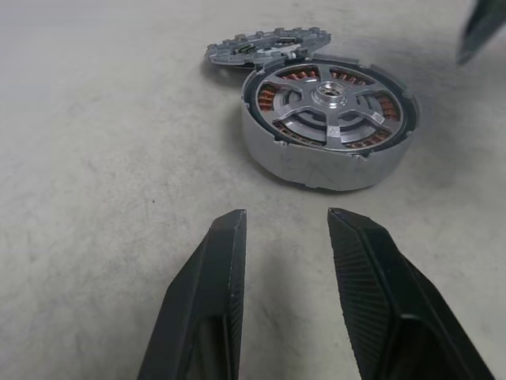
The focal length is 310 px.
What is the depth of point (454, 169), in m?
0.162
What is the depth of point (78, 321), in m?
0.111
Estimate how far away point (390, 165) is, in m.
0.145
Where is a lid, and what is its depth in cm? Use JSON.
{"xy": [261, 47], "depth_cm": 20.8}
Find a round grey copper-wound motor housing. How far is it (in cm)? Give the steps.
Location: (329, 122)
Edge pixels: (242, 111), (412, 133)
Size in pixels = √((412 - 242)² + (133 - 111)²) = 171 px
Actual size ≈ 8.2 cm
Distance from the camera = focal length · actual size / size in pixels = 310 · 8.2 / 171 = 14.9 cm
